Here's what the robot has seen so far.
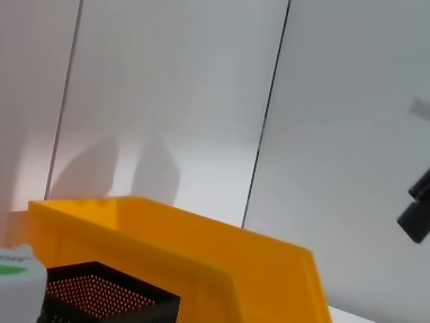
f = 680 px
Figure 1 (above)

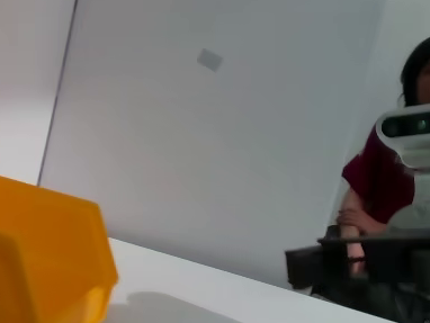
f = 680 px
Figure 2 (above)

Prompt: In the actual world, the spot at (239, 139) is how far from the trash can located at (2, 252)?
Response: The straight-line distance between the spot at (239, 139) and the trash can located at (2, 252) is 18.4 inches.

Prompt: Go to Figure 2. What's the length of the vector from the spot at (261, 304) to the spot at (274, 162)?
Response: Going straight from the spot at (261, 304) to the spot at (274, 162) covers 7.4 inches.

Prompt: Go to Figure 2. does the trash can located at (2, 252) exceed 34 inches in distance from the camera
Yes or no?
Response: No.

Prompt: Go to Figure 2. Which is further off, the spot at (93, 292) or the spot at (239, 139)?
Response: Ranking the spot at (93, 292) and the spot at (239, 139) by depth, the farther comes out as the spot at (239, 139).

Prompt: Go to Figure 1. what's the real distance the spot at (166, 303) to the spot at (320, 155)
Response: Measured in 3D, the distance from the spot at (166, 303) to the spot at (320, 155) is 20.7 inches.

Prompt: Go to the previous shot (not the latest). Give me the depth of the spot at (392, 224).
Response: The estimated depth of the spot at (392, 224) from the camera is 33.3 inches.

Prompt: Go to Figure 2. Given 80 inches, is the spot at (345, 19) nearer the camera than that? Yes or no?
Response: Yes.

